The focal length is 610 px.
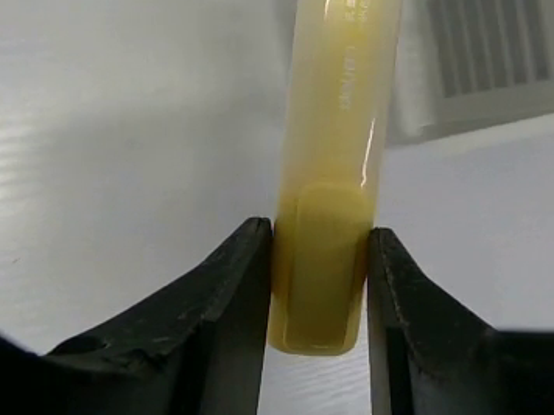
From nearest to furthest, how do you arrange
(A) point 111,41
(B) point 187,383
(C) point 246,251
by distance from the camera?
(B) point 187,383 < (C) point 246,251 < (A) point 111,41

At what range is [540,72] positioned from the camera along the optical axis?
23.2 centimetres

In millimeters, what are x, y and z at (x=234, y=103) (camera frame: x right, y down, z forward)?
(-19, -48, 281)

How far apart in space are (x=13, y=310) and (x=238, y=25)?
15.4 cm

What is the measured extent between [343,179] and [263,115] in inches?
6.09

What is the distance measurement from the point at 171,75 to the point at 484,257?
19.2cm

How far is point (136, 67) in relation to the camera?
0.267m

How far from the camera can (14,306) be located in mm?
259

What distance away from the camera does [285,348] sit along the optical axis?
5.80 inches

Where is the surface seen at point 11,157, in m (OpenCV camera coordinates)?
(-0.105, -0.020, 0.255)

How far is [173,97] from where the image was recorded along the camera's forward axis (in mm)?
273

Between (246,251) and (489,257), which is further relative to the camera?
(489,257)

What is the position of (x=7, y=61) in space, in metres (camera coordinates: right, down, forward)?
(-0.107, -0.059, 0.252)

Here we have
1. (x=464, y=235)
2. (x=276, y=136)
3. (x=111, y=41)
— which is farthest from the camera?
(x=464, y=235)

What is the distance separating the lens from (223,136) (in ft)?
0.921

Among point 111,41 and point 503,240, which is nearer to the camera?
point 111,41

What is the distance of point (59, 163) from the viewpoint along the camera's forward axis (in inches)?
10.26

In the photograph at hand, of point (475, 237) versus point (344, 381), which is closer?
point (344, 381)

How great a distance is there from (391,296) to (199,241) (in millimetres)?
192

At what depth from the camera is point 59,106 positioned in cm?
25.9

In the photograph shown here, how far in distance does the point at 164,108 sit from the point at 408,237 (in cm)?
13.8

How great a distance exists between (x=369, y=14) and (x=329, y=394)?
221 mm

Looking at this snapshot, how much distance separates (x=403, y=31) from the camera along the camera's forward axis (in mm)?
305
